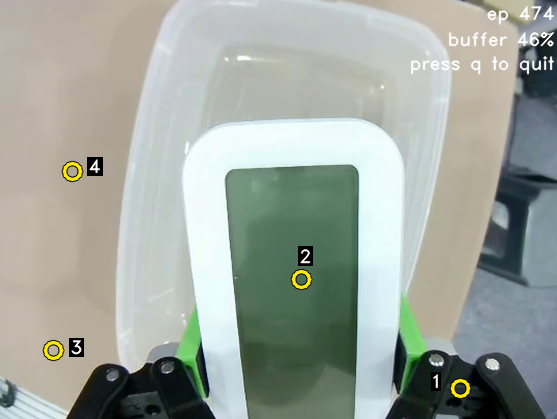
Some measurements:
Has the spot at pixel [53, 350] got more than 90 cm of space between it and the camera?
no
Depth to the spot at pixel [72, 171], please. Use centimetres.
37.4 cm
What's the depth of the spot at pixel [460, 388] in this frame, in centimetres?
9.2 cm
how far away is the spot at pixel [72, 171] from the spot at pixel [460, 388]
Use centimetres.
40.8 cm
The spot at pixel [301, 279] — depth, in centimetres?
10.8 cm
